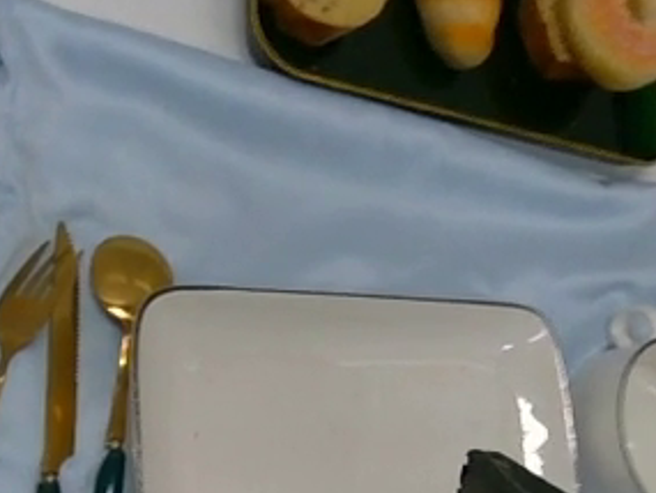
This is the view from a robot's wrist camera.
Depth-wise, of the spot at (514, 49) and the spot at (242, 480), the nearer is the spot at (242, 480).
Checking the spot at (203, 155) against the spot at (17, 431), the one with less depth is the spot at (17, 431).
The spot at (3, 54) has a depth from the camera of 0.395 m.
